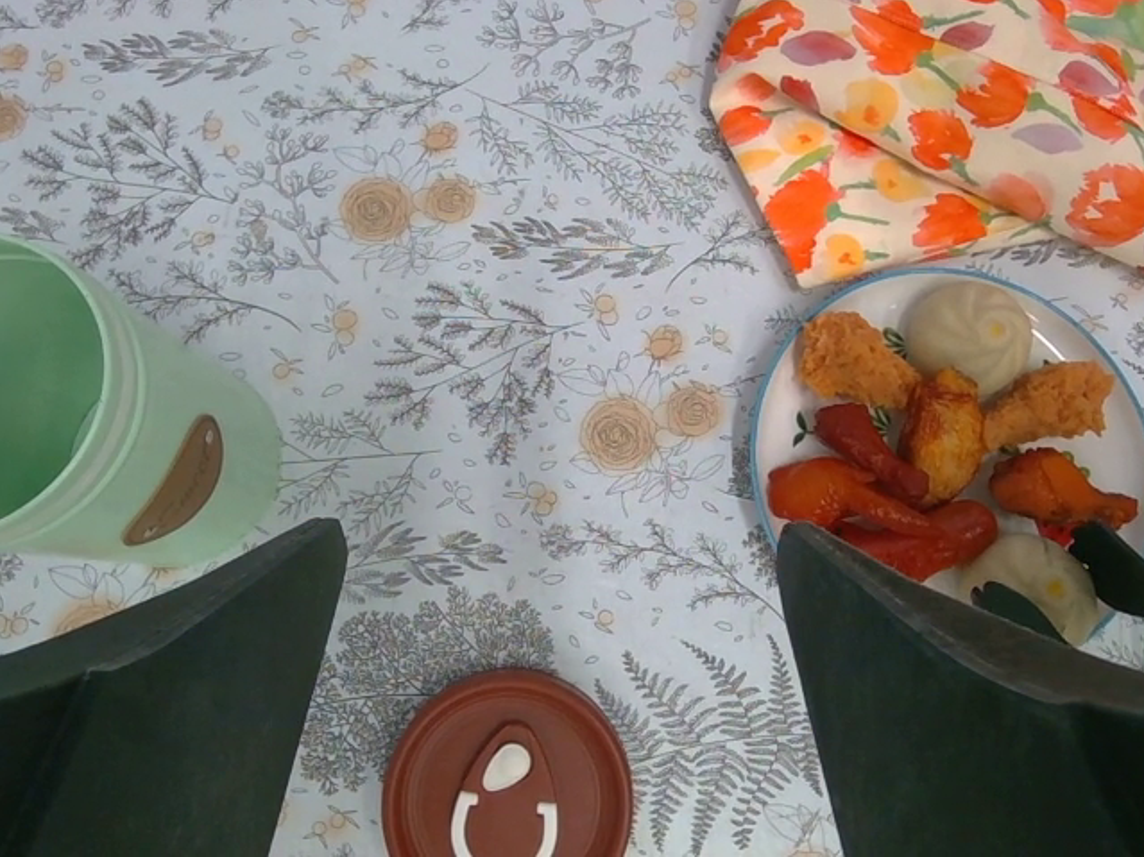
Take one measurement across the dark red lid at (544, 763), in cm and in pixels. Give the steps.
Real size ≈ 10.7 cm
Endpoints: (391, 763), (627, 763)
Size in pixels = 627 − 391 = 236 px
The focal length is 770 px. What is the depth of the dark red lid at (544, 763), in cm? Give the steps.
Depth = focal length × real size ÷ size in pixels = 770 × 10.7 ÷ 236 = 34.9 cm
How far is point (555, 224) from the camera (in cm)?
42.3
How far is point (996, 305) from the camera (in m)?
0.375
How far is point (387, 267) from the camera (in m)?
0.416
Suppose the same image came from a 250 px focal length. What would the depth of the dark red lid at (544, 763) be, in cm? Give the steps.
Depth = focal length × real size ÷ size in pixels = 250 × 10.7 ÷ 236 = 11.3 cm
